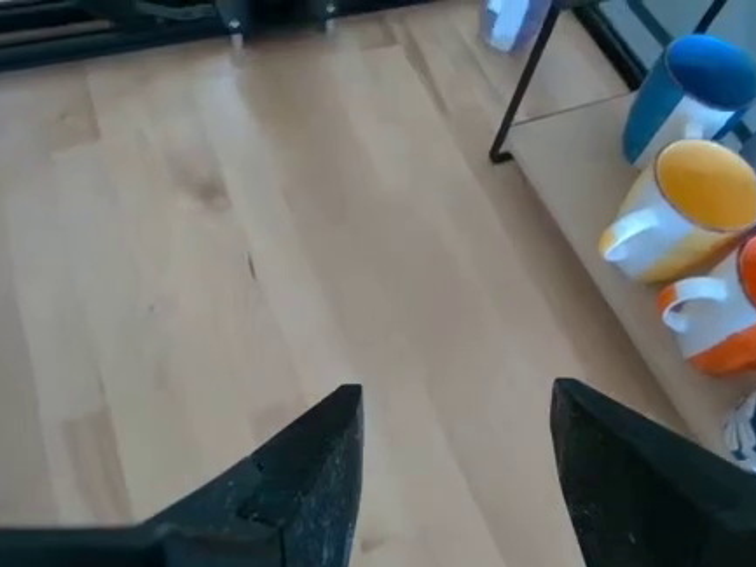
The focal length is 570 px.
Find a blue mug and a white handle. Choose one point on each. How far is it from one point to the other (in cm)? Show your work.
Blue mug: at (702, 86), depth ≈ 48.9 cm
White handle: at (697, 288), depth ≈ 39.5 cm
Difference in the image plane ≈ 18.8 cm
Depth difference = 48.9 − 39.5 = 9.4 cm
Total distance = √(difference in the image plane² + depth difference²) = √(18.8² + 9.4²) = 21.0 cm
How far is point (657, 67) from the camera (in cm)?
47.7
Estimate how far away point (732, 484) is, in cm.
6.6
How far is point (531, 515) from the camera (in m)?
0.439
